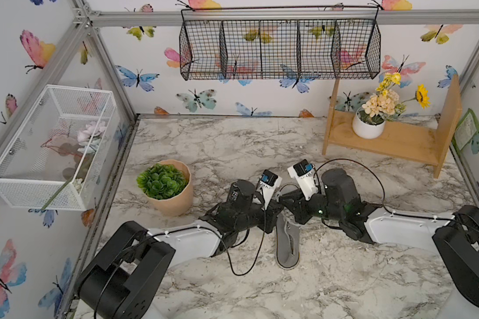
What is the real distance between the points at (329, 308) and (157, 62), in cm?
90.1
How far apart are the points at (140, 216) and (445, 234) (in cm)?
81.4
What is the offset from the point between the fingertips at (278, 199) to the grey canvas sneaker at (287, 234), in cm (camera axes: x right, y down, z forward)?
2.6, 9.8, 1.4
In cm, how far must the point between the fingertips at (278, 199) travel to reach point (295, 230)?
10.2
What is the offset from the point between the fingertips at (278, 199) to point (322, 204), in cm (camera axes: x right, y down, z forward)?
10.3, -0.5, -10.3
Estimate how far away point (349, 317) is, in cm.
80.5
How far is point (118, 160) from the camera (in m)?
1.172
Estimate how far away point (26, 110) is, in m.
0.694
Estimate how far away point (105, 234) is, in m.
0.944
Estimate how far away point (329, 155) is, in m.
1.119
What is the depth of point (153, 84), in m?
1.164
